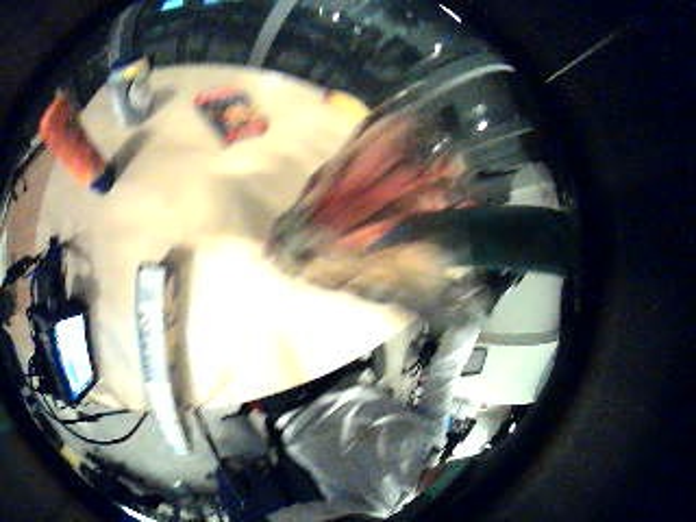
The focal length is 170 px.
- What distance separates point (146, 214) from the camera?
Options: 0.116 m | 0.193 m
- 0.193 m
